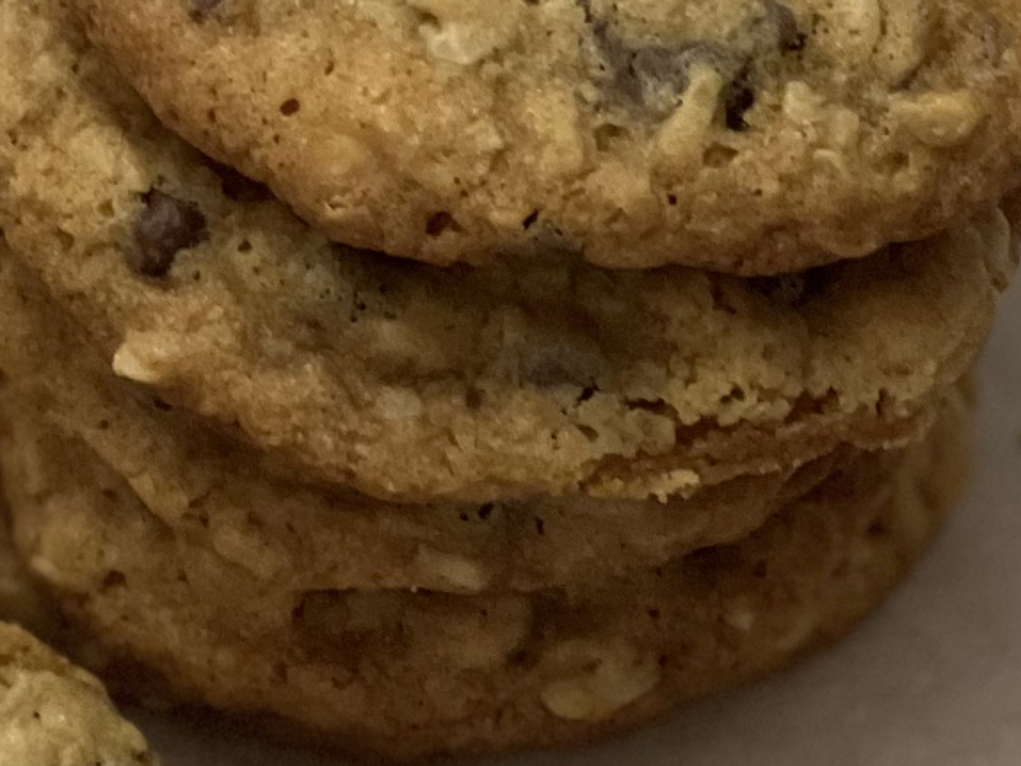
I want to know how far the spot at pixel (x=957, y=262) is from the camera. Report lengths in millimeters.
358 millimetres
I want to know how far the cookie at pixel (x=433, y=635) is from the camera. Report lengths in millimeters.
374 millimetres
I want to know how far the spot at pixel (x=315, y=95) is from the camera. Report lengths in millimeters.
345 millimetres
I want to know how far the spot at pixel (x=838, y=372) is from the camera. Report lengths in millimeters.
350 millimetres
